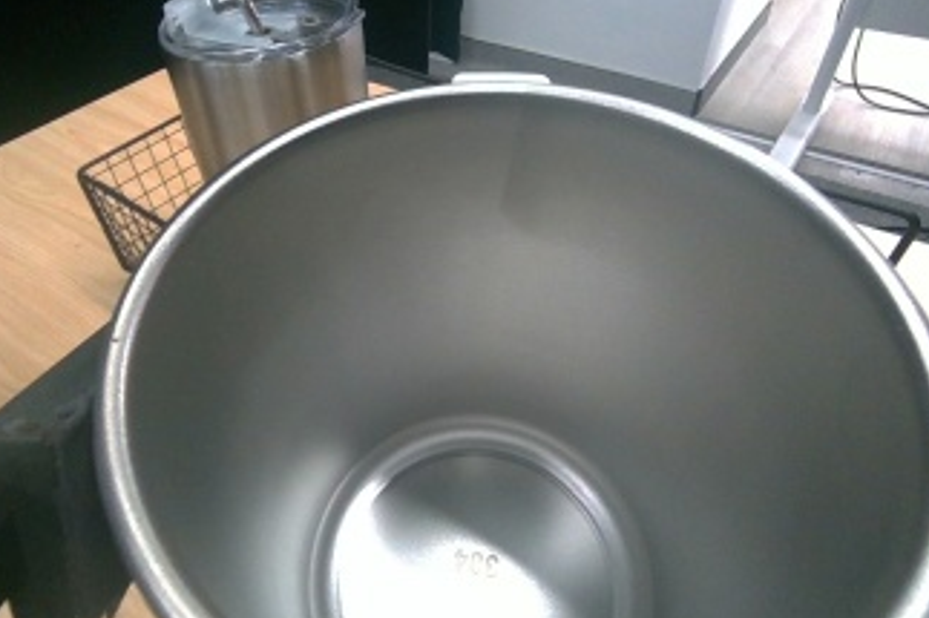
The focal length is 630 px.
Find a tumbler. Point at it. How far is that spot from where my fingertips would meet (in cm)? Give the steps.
Where the fingertips would meet: pixel (479, 334), depth ≈ 11.2 cm
Tumbler: pixel (260, 64), depth ≈ 24.7 cm
Forward = object depth - fingertip depth = 24.7 - 11.2 = 13.5 cm
Right of the fingertips ≈ -7.6 cm
Down from the fingertips ≈ -9.7 cm
Total distance = √(forward² + right² + down²) = √(13.5² + (-7.6)² + (-9.7)²) = 18.3 cm
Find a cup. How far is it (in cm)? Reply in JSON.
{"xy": [527, 375], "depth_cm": 11.4}
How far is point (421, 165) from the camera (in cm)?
9.6
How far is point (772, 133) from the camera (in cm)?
161.4
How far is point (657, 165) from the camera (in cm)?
9.0
